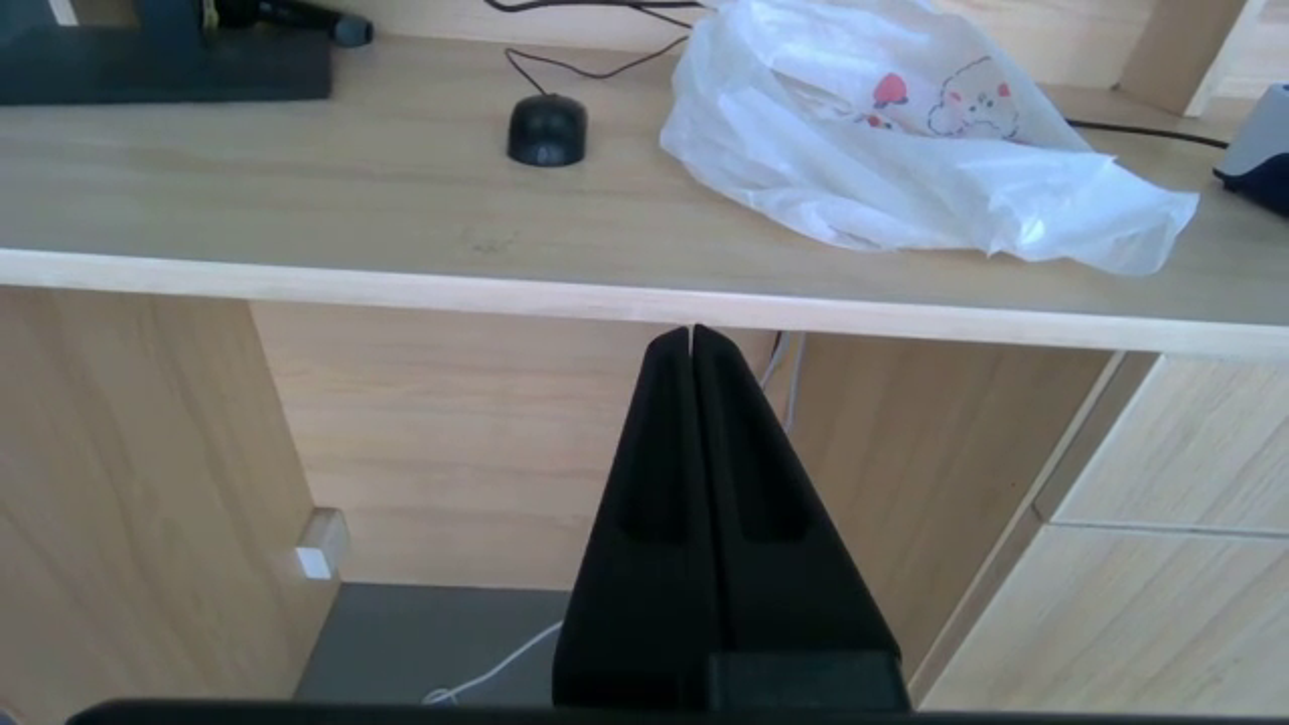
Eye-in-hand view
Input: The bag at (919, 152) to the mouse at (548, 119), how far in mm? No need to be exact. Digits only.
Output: 235
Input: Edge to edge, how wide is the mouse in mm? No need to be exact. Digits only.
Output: 50
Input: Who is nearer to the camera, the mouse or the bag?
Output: bag
